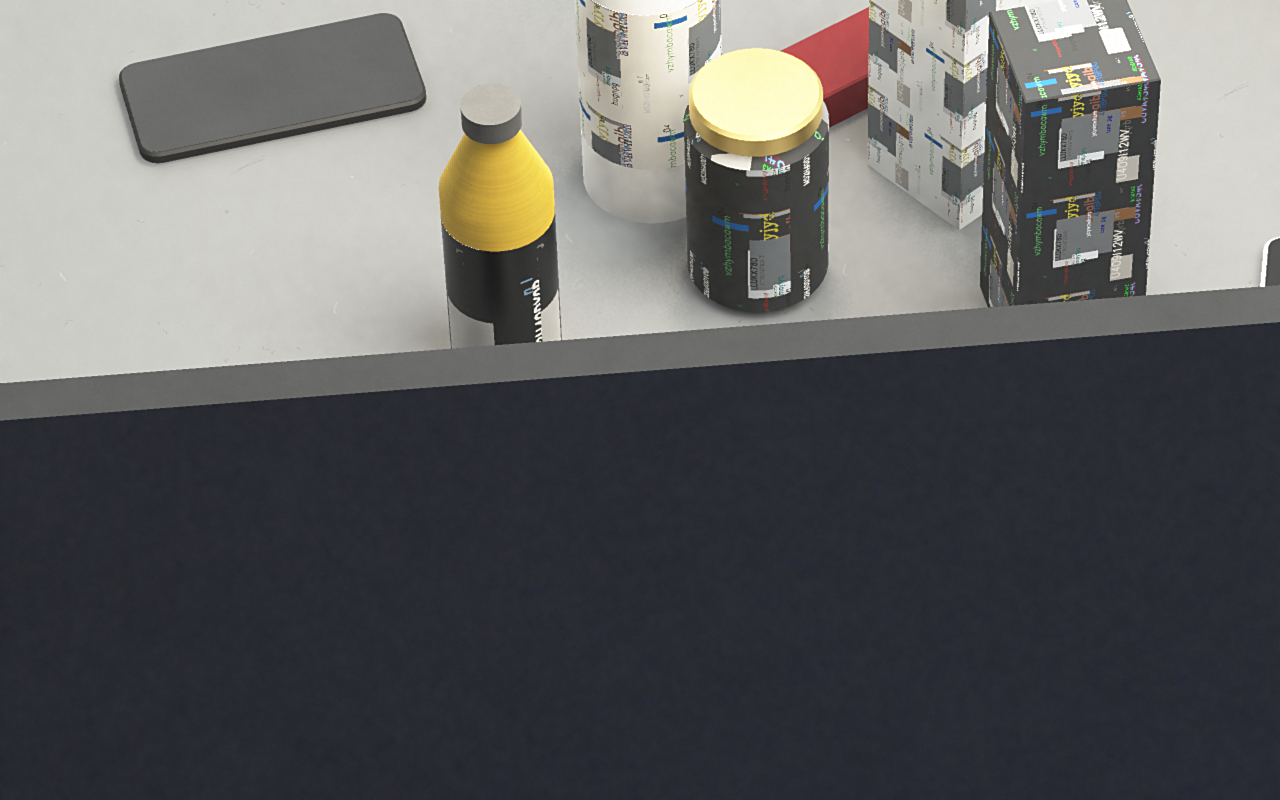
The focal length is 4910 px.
From the viewpoint of this photo, the spot at pixel <364, 94> is 2.69 metres away.
As far as I can tell, the jar seen at <757, 180> is 2.50 metres from the camera.
The phone seen at <271, 87> appears at a camera distance of 2.70 metres.
Between the box seen at <1067, 154> and the spot at pixel <550, 634>, the one that comes first in depth is the spot at pixel <550, 634>.
The bottle seen at <498, 229> sits 2.45 metres from the camera.
In camera coordinates, the spot at pixel <696, 78> has a depth of 2.52 metres.
